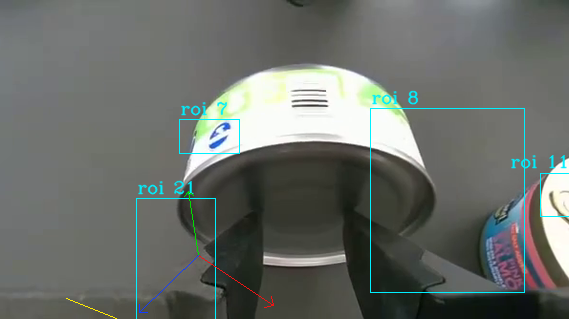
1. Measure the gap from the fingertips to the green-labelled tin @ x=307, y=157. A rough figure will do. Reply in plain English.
The fingertips are 37 mm from the green-labelled tin @ x=307, y=157.
